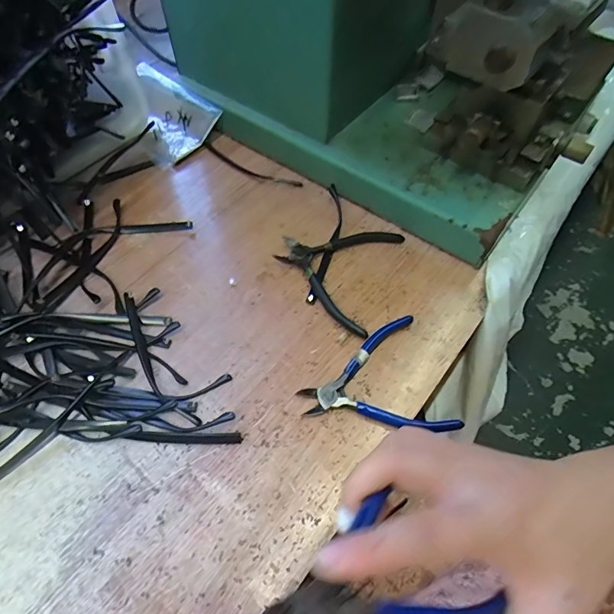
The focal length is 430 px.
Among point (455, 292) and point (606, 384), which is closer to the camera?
point (455, 292)

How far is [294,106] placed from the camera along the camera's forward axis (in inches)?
17.33

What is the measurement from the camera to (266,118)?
1.560 feet

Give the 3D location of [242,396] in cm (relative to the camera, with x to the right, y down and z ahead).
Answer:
(-5.2, 7.3, 34.8)

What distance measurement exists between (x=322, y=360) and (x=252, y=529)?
13.9 centimetres

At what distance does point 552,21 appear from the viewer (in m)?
0.301

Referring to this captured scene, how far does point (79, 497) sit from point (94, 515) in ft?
0.057

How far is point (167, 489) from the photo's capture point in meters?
0.310

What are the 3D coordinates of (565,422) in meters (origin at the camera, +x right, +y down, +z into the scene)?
(0.678, 0.303, 1.125)

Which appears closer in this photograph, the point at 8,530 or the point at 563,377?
the point at 8,530

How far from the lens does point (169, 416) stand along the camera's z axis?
13.25 inches

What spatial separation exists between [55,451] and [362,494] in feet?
0.823

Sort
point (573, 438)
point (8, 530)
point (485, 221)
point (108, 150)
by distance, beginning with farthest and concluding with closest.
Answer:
1. point (573, 438)
2. point (108, 150)
3. point (485, 221)
4. point (8, 530)

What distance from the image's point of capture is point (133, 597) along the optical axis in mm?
276

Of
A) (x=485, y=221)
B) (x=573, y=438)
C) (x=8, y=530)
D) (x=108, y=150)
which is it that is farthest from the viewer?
(x=573, y=438)

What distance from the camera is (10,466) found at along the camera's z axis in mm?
319

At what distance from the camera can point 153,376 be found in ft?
1.146

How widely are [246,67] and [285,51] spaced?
0.198 feet

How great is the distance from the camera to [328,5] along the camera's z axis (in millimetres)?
341

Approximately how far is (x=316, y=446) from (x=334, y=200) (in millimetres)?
251

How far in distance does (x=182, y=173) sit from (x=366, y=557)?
0.450 metres

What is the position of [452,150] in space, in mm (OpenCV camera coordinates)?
(145, -157, 428)

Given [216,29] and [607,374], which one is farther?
[607,374]
